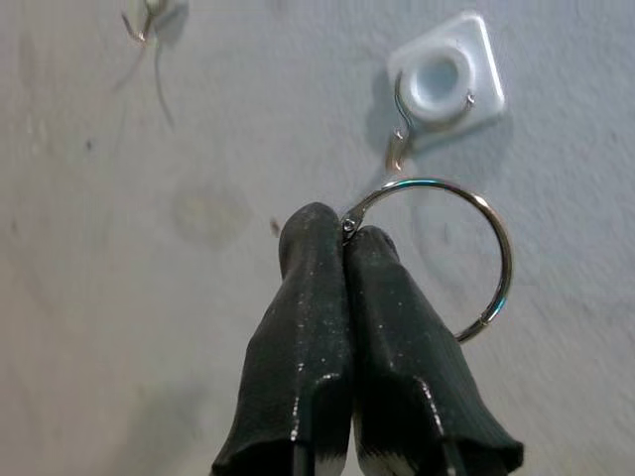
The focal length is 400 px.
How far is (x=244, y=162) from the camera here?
9.55 inches

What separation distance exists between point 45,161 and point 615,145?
51.0 centimetres

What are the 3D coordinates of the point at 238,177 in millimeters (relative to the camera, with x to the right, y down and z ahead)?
(-51, -33, 247)

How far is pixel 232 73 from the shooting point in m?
0.241

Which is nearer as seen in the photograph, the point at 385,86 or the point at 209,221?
the point at 385,86

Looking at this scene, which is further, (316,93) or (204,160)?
(204,160)

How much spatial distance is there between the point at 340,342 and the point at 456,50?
136mm

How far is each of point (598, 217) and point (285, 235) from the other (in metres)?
0.111

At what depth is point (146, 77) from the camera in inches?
11.75

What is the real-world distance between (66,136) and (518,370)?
1.428ft

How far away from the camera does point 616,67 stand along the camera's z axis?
132 mm

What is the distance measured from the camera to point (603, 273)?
0.462 feet

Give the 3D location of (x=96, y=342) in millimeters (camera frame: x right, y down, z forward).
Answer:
(-227, 112, 405)

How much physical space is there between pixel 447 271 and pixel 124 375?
332 millimetres

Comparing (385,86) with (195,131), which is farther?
(195,131)

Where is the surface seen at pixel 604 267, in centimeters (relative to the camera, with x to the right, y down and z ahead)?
(9.8, 1.3, 14.1)

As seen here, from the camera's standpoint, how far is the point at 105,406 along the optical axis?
0.408 m

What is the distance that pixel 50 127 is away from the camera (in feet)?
1.396

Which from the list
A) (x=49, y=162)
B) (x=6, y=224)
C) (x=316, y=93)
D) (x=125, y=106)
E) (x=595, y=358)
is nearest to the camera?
(x=595, y=358)

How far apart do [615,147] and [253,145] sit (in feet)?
0.564

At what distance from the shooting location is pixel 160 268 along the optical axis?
31.3cm

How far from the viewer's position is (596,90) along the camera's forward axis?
0.136m

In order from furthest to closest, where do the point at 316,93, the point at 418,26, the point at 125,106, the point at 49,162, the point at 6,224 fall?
the point at 6,224, the point at 49,162, the point at 125,106, the point at 316,93, the point at 418,26
